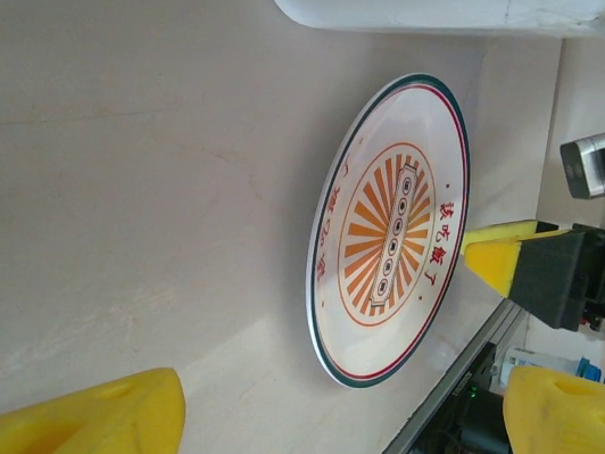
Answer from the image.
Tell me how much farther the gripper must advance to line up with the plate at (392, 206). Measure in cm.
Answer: 18.3 centimetres
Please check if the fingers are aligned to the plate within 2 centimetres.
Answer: No
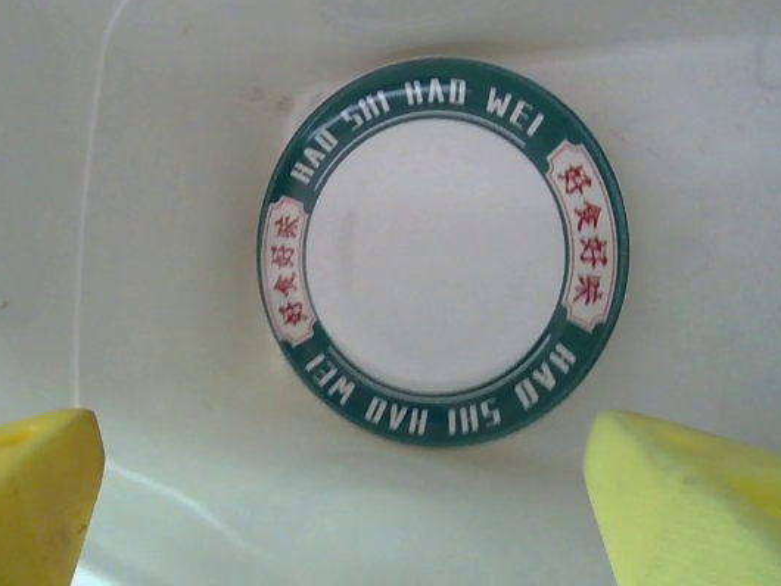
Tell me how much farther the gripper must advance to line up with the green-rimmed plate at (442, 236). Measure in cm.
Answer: 18.8 centimetres
